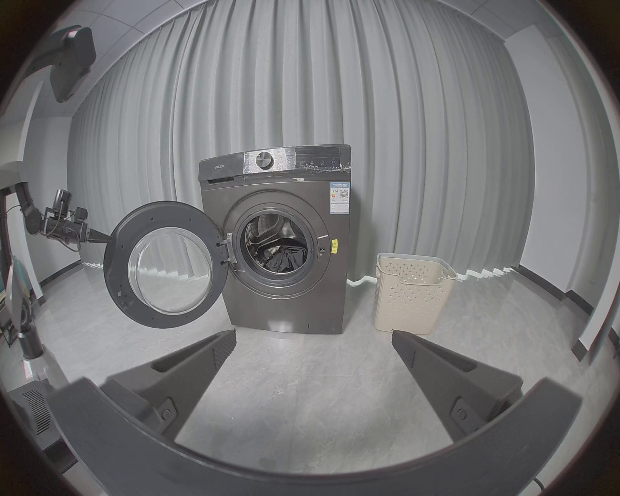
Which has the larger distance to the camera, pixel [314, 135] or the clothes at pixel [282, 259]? Pixel [314, 135]
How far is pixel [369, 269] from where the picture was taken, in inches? 49.8 inches
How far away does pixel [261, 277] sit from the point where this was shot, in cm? 70.6 centimetres
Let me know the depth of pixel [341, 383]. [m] 0.539 metres
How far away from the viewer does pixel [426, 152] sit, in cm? 91.9 centimetres
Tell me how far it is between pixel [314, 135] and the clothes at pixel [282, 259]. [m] 0.806 metres
